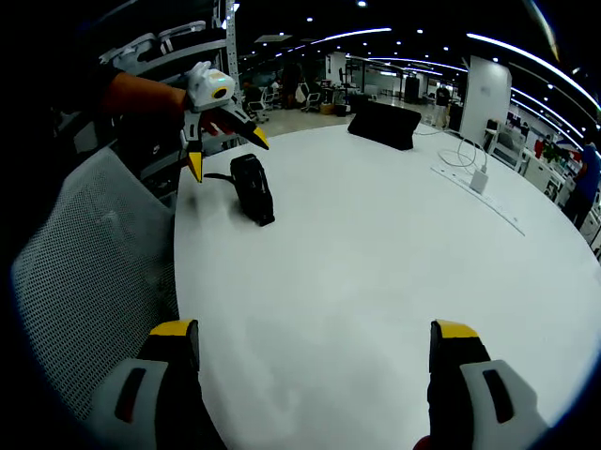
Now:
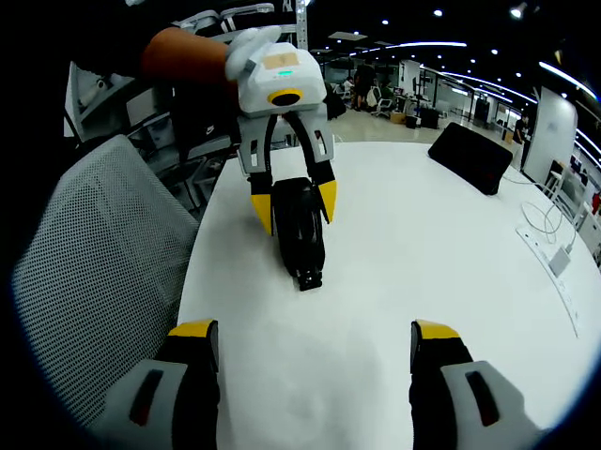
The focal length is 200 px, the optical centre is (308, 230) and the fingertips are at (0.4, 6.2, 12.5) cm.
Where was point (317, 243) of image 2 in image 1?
[266, 192]
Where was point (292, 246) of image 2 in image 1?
[249, 192]
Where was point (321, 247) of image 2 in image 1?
[269, 194]
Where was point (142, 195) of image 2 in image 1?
[127, 195]
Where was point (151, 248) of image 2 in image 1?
[137, 238]
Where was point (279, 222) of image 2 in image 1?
[237, 183]
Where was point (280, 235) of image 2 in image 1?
[238, 193]
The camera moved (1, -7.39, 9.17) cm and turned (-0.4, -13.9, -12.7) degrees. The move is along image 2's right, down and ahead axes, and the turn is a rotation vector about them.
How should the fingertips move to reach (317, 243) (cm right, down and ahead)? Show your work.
Same point in image 1: (266, 192)
Lens distortion: small
Without the rotation = (266, 192) rotated by (0.4, 13.9, 12.7) degrees = (324, 188)
Shift in y = 188 − 243 = -55 px
Pixels from centre = 188 − 230 = -42 px
Depth = (focal length × move down − pixels from centre × move ahead) / shift = (200 × (-7.39) − (-42) × 9.17) / (-55) = (-1478 − (-385.14)) / (-55) = -1092.86 / (-55) = 19.9 cm
Right of the camera = (x − centre x) × depth / focal length = (317 − 308) × 19.9 / 200 = 0.9 cm
Down from the camera = (y − centre y) × depth / focal length = (243 − 230) × 19.9 / 200 = 1.3 cm
From the fingertips = (right, down, depth) − fingertips = (0.9, 1.3, 19.9) − (0.4, 6.2, 12.5) = (0.5, -4.9, 7.4) cm
Would the fingertips close on that exact spot? no
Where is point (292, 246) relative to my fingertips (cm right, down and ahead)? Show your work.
Same point in image 1: (249, 192)
Lens distortion: small
Without the rotation = (249, 192) rotated by (0.4, 13.9, 12.7) degrees = (308, 186)
Shift in y = 186 − 246 = -60 px
Pixels from centre = 186 − 230 = -44 px
Depth = (focal length × move down − pixels from centre × move ahead) / shift = (200 × (-7.39) − (-44) × 9.17) / (-60) = (-1478 − (-403.48)) / (-60) = -1074.52 / (-60) = 17.9 cm
Right of the camera = (x − centre x) × depth / focal length = (292 − 308) × 17.9 / 200 = -1.4 cm
Down from the camera = (y − centre y) × depth / focal length = (246 − 230) × 17.9 / 200 = 1.4 cm
From the fingertips = (right, down, depth) − fingertips = (-1.4, 1.4, 17.9) − (0.4, 6.2, 12.5) = (-1.8, -4.8, 5.4) cm
Would the fingertips close on that exact spot? no
